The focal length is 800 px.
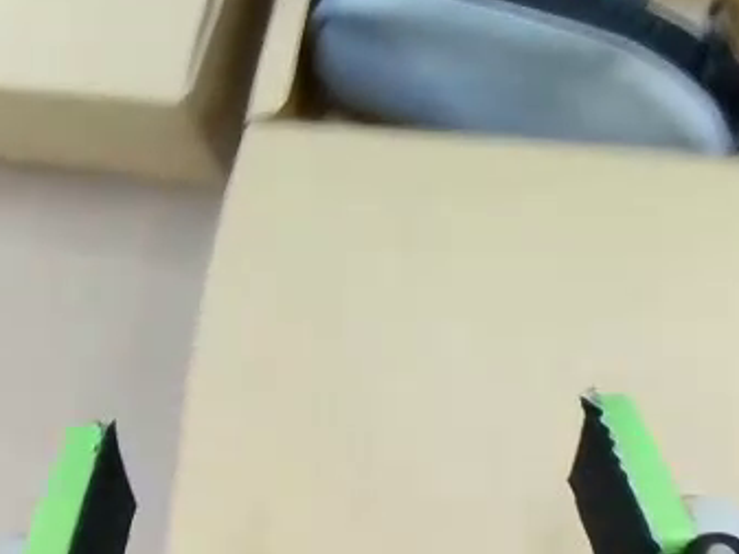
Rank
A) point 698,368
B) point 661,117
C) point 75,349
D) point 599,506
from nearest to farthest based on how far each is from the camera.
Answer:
point 599,506 → point 698,368 → point 661,117 → point 75,349

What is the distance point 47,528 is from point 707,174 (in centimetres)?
26.4

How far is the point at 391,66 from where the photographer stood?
0.354 metres

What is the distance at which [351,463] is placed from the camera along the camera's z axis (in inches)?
10.08

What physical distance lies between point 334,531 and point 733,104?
22.9 centimetres

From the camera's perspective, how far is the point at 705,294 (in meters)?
0.265

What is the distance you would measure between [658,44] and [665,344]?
0.131 m

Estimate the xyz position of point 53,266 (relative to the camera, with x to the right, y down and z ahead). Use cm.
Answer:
(-16.6, -0.5, 39.6)

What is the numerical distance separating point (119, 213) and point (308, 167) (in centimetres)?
14.5

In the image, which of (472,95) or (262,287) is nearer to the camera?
(262,287)

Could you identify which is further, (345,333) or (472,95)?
(472,95)

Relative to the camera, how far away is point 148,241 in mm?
395

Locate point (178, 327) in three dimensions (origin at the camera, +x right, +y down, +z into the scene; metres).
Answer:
(-0.092, 0.025, 0.379)

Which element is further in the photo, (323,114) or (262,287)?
(323,114)

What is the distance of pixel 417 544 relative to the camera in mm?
242

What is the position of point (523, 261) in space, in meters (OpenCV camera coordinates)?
(0.055, -0.005, 0.280)

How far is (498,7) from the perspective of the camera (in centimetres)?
32.3

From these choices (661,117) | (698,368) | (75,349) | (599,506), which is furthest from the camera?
(75,349)

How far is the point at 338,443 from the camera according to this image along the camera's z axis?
0.849ft

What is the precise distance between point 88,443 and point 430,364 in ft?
0.517

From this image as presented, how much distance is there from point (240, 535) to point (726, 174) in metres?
0.221

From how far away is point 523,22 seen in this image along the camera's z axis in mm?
321

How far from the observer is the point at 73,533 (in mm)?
106
